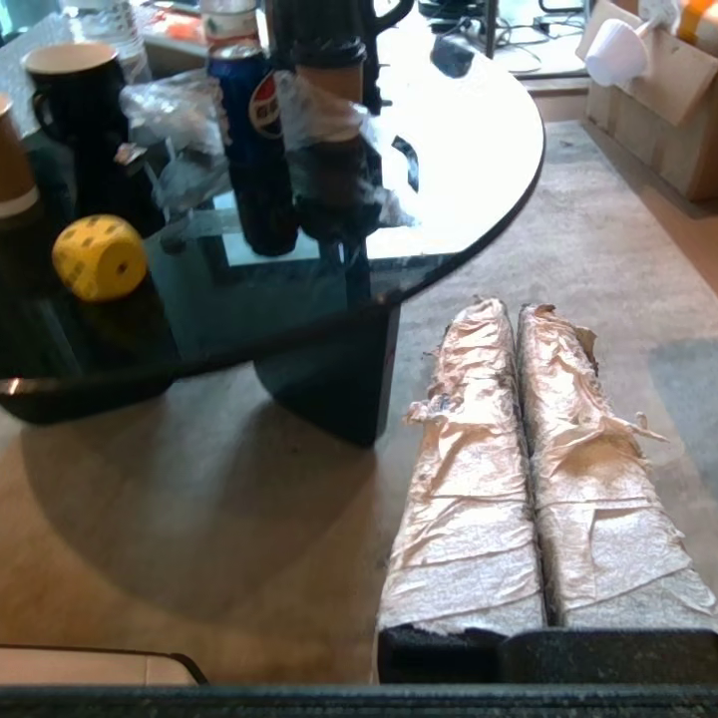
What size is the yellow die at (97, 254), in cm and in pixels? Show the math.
Real span ≈ 6.9 cm
Opposite edges: (88, 216), (109, 300)
Apparent span = √((109 − 88)² + (300 − 216)²) = 87 px
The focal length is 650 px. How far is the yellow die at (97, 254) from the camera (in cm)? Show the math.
Distance from the camera = focal length × real span / apparent span = 650 × 6.9 / 87 = 51.6 cm
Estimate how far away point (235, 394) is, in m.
1.043
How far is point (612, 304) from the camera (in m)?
1.234
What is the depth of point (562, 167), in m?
1.641
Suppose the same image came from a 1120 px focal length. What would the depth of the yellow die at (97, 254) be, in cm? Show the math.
Distance from the camera = focal length × real span / apparent span = 1120 × 6.9 / 87 = 88.8 cm
